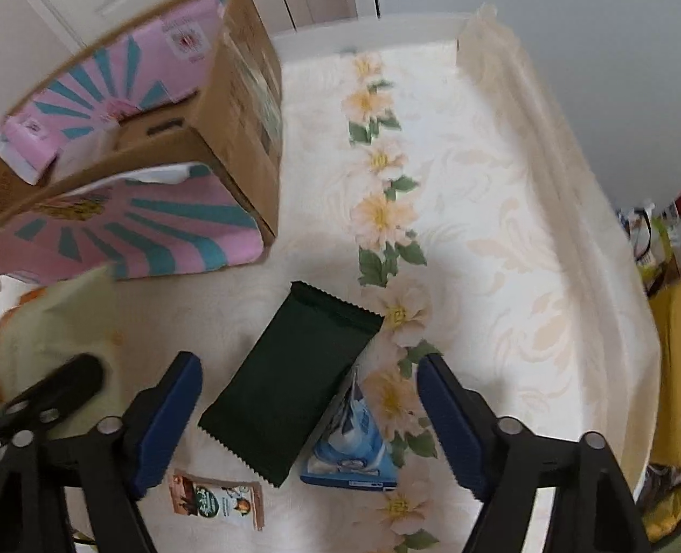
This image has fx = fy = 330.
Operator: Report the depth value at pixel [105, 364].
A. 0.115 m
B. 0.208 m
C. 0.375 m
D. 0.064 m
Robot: A
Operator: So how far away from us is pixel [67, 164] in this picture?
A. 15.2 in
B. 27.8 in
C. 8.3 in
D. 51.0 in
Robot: C
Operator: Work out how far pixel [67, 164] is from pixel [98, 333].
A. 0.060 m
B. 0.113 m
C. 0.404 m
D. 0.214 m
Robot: D
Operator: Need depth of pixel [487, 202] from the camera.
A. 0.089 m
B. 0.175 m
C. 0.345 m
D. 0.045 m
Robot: B
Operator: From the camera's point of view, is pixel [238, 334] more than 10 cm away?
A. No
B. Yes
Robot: B
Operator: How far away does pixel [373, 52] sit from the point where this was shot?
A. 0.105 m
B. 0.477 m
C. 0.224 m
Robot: C
